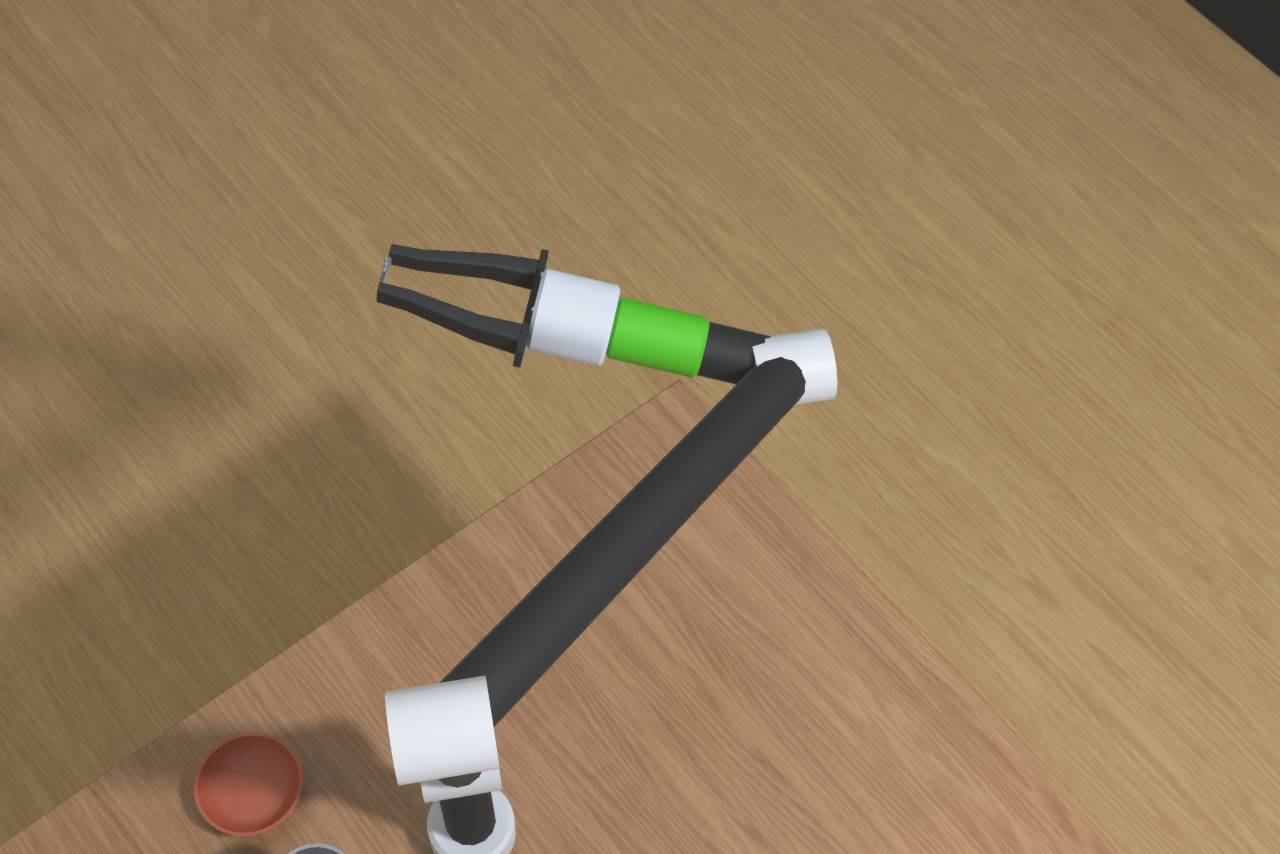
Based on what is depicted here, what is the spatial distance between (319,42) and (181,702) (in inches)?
43.61

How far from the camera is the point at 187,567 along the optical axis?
2623 millimetres

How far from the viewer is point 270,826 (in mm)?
1656

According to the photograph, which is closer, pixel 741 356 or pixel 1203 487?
pixel 741 356

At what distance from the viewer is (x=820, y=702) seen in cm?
173.9

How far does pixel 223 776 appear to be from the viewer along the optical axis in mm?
1694

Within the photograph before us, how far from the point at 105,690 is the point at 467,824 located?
109.2 cm

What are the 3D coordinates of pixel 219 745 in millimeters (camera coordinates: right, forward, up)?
(-361, 1692, -273)

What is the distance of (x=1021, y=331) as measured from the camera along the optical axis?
9.263 feet

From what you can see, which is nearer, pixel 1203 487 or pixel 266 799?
pixel 266 799

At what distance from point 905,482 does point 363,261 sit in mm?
848

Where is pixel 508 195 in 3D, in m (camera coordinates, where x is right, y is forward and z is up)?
(-0.196, 2.937, 0.345)

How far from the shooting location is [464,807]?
155.4cm

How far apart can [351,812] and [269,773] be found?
0.080 meters

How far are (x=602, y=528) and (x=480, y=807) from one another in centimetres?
36.2

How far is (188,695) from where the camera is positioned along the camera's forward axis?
253.2 centimetres

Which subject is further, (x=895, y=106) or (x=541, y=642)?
(x=895, y=106)

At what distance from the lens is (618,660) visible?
5.765 ft

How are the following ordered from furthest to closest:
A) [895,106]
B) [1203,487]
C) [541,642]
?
1. [895,106]
2. [1203,487]
3. [541,642]

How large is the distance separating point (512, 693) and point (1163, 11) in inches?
90.18

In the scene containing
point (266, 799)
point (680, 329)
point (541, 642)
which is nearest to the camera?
point (541, 642)

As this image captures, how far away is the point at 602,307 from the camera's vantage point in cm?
149.7

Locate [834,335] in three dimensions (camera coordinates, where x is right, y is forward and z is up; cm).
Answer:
(27.8, 281.7, 13.1)
